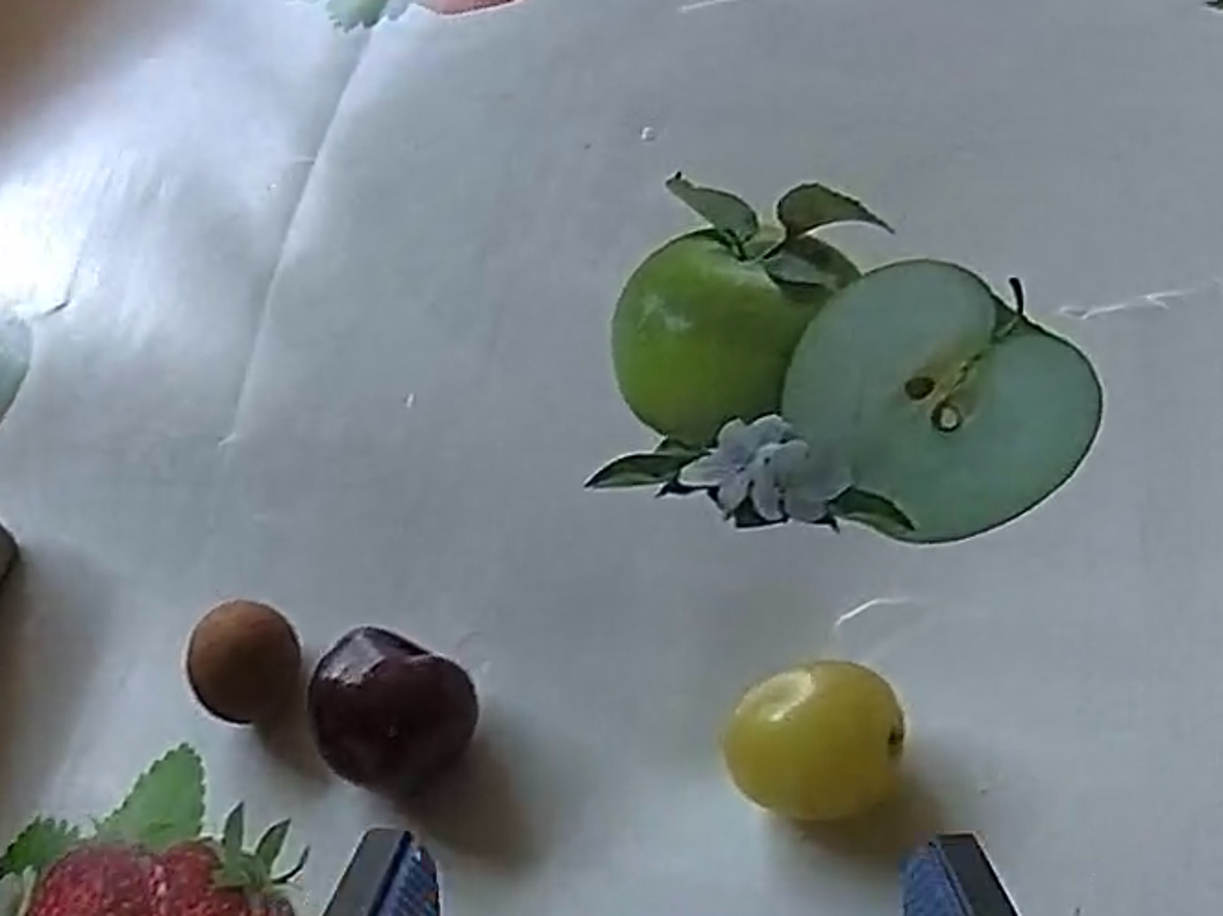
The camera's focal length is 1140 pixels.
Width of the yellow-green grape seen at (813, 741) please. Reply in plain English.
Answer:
The yellow-green grape seen at (813, 741) is approximately 1.0 inches in width.
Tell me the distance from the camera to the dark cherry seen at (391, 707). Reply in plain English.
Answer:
The picture puts the dark cherry seen at (391, 707) at a depth of 6.9 inches.
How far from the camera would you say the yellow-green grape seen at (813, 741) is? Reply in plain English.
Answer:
Measured from the camera, the yellow-green grape seen at (813, 741) is 6.2 inches away.
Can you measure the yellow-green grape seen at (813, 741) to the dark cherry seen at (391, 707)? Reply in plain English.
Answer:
Taking depth into account, the yellow-green grape seen at (813, 741) and the dark cherry seen at (391, 707) are 2.6 inches apart.
